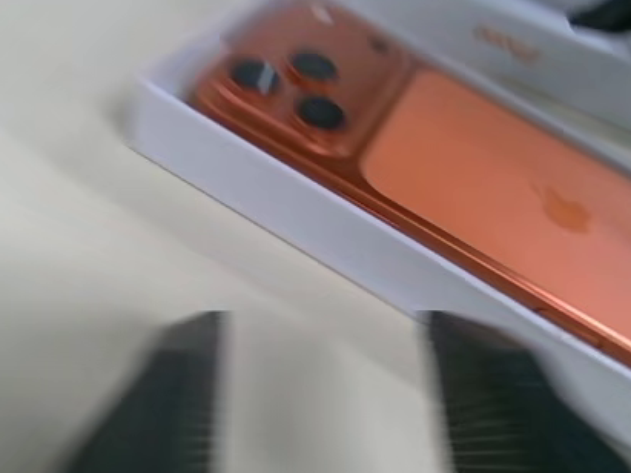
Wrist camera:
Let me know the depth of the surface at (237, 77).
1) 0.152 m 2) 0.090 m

1) 0.152 m

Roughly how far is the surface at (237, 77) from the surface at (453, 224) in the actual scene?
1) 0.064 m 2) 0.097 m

1) 0.064 m

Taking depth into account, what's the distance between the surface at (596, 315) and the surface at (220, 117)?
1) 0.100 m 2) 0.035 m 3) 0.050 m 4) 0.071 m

1) 0.100 m

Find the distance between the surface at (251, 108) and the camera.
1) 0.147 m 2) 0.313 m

1) 0.147 m

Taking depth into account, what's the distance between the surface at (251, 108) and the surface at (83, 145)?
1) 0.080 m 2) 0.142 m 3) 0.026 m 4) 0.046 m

4) 0.046 m

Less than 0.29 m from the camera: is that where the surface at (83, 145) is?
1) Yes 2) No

1) Yes

